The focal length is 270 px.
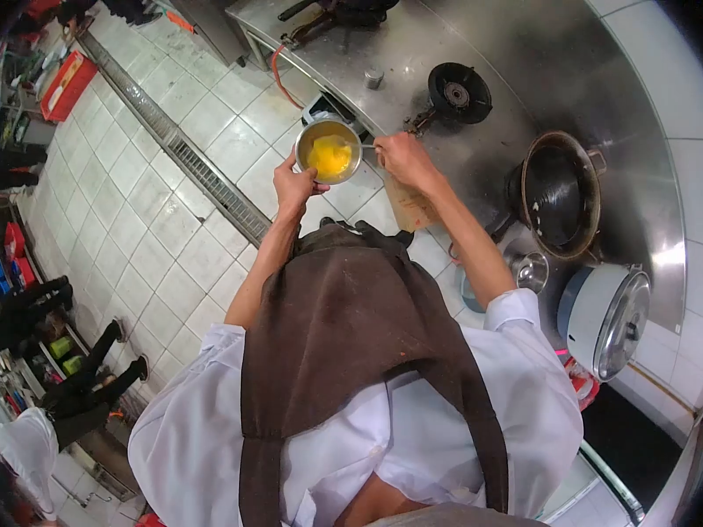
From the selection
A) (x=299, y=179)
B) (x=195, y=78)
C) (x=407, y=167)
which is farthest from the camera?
(x=195, y=78)

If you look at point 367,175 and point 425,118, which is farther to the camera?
point 367,175

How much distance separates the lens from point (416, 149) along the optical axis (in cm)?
40.4

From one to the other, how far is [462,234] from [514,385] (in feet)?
0.896

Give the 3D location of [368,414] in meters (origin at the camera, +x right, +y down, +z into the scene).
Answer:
(0.013, 0.110, 0.176)

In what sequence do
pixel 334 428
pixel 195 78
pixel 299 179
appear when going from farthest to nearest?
1. pixel 195 78
2. pixel 299 179
3. pixel 334 428

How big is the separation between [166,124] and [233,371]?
5.765ft

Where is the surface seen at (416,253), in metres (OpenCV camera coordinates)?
(0.375, -0.060, 1.540)

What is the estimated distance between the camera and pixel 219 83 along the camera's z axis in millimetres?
1219

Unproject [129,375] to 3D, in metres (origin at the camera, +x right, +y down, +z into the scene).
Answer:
(-1.851, 0.919, 1.535)

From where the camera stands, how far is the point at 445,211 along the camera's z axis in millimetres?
412

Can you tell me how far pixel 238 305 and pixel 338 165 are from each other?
336mm

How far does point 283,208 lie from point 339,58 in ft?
2.184

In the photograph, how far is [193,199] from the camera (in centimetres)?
138.2

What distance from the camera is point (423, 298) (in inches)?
12.86

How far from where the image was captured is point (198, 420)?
0.151 m

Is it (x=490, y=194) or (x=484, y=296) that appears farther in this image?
(x=490, y=194)

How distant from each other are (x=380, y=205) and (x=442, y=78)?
0.847 metres

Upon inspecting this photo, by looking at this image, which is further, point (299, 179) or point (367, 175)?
point (367, 175)

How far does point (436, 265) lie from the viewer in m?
1.521

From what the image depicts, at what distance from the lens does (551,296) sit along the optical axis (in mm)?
956

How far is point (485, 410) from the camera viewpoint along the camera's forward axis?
175mm

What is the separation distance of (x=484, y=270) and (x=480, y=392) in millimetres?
257
